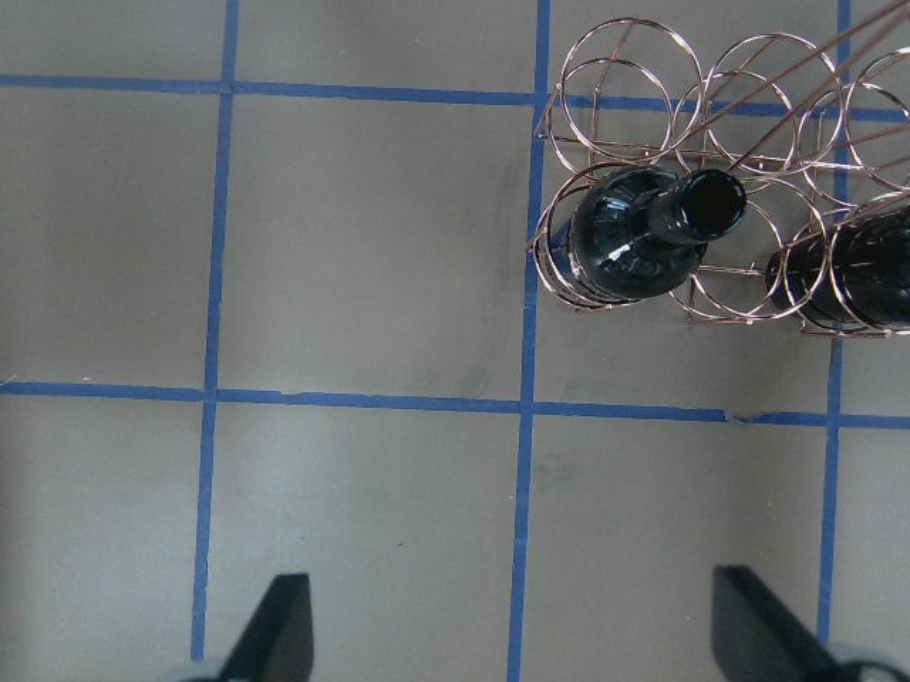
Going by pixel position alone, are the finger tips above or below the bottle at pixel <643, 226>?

below

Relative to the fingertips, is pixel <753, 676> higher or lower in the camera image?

lower

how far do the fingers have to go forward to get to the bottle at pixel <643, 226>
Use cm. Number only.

15.7

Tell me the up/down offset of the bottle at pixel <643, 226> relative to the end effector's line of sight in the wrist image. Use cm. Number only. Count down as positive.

-9.8

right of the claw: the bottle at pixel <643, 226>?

yes

